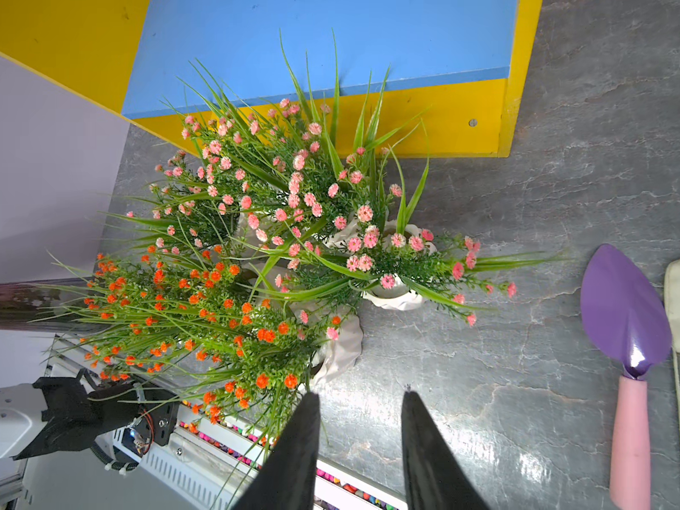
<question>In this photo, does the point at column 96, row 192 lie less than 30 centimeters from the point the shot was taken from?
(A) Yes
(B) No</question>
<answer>(B) No</answer>
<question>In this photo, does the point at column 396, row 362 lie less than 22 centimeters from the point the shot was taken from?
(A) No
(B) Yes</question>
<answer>(A) No</answer>
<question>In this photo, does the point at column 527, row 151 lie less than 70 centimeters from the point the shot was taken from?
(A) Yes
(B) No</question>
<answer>(A) Yes</answer>
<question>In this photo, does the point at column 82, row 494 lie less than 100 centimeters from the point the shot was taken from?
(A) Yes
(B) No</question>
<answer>(A) Yes</answer>
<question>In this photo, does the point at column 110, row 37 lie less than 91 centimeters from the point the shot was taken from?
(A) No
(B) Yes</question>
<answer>(B) Yes</answer>
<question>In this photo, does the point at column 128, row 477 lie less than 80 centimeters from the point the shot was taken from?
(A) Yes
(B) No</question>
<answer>(A) Yes</answer>
